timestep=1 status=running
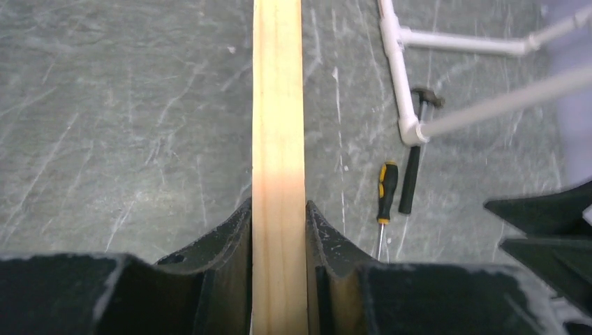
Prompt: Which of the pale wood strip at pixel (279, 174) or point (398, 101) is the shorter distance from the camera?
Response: The pale wood strip at pixel (279, 174)

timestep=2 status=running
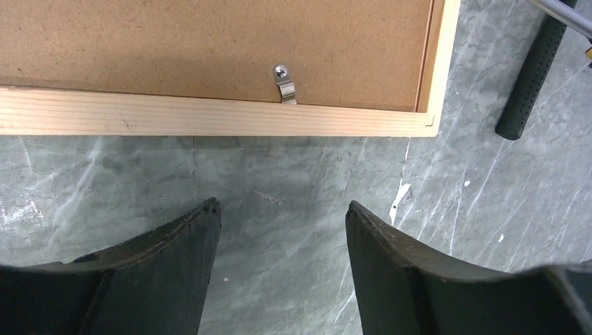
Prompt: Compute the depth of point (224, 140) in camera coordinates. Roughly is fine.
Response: 15 cm

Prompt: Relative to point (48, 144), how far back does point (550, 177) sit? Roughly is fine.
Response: 23 cm

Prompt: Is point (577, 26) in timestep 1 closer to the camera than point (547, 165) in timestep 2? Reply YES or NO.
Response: NO

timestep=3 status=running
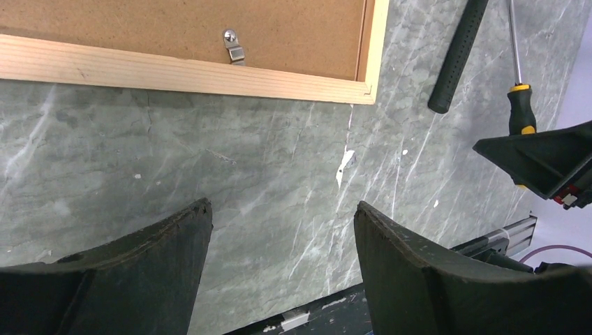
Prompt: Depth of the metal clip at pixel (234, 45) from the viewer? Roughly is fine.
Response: 16 cm

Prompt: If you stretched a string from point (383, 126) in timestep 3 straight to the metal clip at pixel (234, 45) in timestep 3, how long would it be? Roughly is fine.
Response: 16 cm

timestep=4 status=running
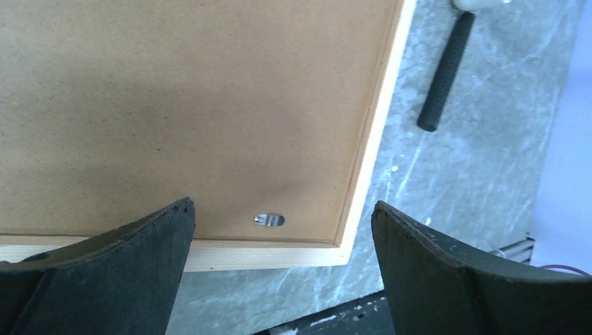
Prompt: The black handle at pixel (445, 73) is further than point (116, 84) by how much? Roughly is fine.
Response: 16 cm

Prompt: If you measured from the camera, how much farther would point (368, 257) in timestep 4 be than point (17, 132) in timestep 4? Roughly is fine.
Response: 18 cm

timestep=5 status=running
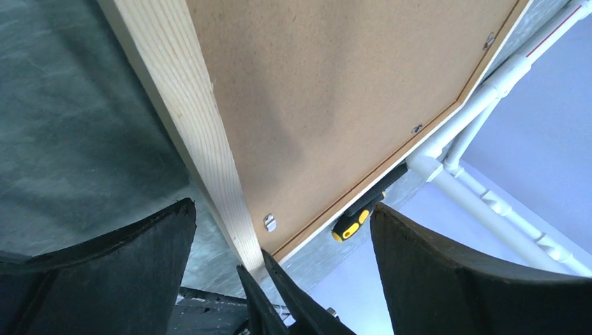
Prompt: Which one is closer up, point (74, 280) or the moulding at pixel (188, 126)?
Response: Point (74, 280)

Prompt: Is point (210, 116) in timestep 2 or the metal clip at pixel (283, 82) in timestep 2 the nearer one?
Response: Point (210, 116) in timestep 2

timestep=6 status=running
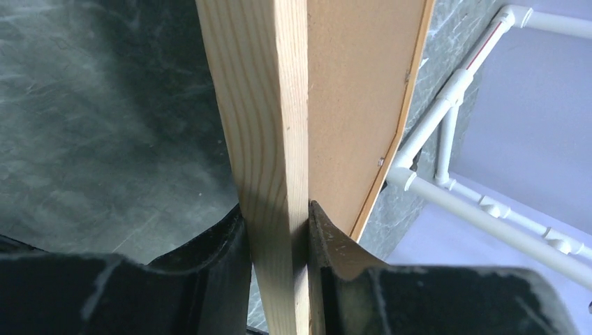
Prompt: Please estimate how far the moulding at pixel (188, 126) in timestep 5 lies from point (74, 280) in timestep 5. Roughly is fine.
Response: 6 cm

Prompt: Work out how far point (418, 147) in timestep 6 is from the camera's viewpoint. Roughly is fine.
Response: 49 cm

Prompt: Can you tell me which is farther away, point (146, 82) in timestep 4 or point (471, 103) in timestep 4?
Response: Point (471, 103) in timestep 4

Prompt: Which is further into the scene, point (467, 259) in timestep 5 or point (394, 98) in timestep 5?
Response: Point (394, 98) in timestep 5

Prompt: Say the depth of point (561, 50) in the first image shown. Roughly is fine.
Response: 77 cm

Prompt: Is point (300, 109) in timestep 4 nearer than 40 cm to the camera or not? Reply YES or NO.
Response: YES

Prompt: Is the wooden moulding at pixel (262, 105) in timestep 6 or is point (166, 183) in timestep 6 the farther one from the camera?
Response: Point (166, 183) in timestep 6

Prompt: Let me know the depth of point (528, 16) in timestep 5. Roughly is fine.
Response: 38 cm

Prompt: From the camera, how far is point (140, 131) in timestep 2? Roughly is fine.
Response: 11 cm

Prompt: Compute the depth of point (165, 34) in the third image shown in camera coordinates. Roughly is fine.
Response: 14 cm

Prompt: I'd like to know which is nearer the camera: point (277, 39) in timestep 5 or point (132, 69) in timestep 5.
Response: Point (132, 69) in timestep 5

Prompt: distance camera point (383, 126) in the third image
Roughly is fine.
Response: 26 cm

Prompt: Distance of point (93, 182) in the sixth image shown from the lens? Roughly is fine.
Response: 17 cm

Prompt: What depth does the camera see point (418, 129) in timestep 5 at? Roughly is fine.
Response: 35 cm

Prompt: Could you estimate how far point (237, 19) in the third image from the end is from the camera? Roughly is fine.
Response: 17 cm

